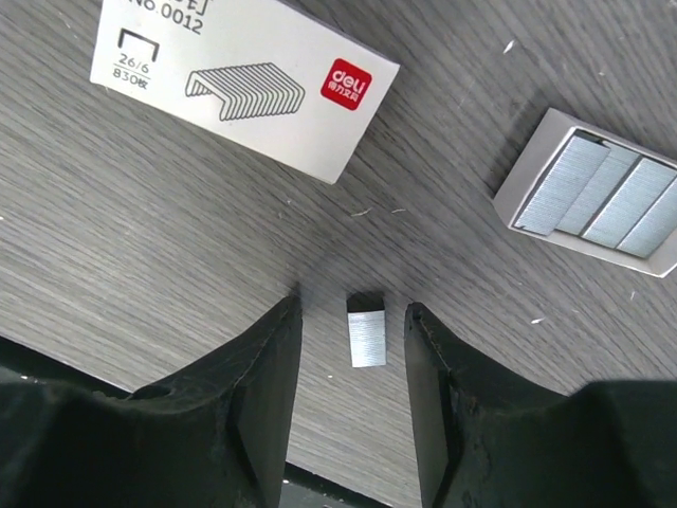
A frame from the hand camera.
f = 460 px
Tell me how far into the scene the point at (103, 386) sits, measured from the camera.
179 mm
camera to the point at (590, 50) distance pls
105 mm
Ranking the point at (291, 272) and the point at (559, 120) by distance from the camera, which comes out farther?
The point at (291, 272)
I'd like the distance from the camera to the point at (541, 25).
102 mm
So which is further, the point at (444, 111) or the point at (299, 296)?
The point at (299, 296)
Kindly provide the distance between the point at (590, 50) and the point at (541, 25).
14 mm
